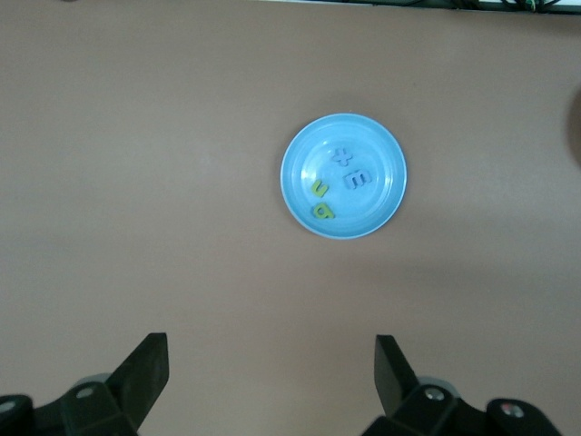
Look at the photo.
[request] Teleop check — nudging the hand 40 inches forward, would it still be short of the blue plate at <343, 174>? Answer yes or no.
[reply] no
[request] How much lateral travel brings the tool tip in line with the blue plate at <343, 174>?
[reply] That's 0.092 meters right.
